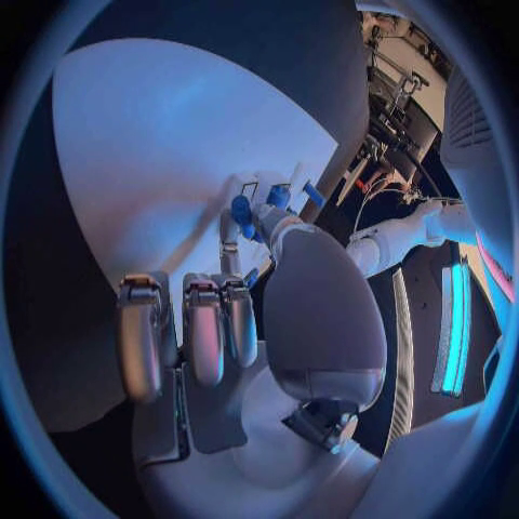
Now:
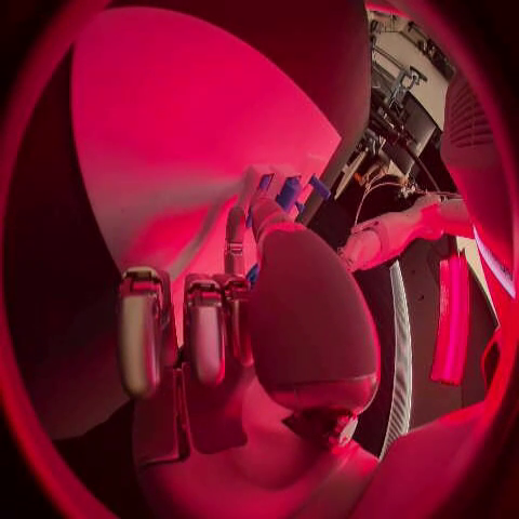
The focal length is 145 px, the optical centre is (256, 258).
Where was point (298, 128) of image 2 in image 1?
[288, 137]
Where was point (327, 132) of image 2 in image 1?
[321, 140]
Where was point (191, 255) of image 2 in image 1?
[181, 263]
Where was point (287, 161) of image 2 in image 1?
[277, 171]
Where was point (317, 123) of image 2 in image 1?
[309, 132]
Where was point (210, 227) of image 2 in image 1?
[198, 237]
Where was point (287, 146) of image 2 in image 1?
[276, 156]
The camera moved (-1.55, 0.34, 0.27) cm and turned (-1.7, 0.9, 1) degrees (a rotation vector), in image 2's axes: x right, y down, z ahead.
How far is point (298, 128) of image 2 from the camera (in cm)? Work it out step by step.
In image 1: (288, 137)
Lens distortion: too large to triangulate
Depth ≈ 12.9 cm
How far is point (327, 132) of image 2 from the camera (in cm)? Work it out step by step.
In image 1: (321, 140)
Lens distortion: too large to triangulate
Depth ≈ 18.5 cm
